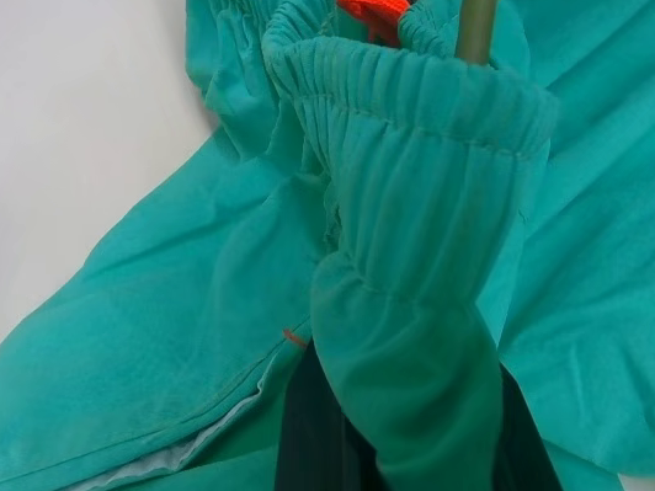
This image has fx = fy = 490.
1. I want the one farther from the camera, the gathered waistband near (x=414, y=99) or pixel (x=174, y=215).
pixel (x=174, y=215)
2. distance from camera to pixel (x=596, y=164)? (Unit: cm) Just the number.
12.0
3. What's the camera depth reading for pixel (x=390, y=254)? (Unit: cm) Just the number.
6.0
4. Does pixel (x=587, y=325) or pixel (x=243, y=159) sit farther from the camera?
pixel (x=243, y=159)
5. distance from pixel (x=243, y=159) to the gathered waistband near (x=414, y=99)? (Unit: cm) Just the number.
10.1
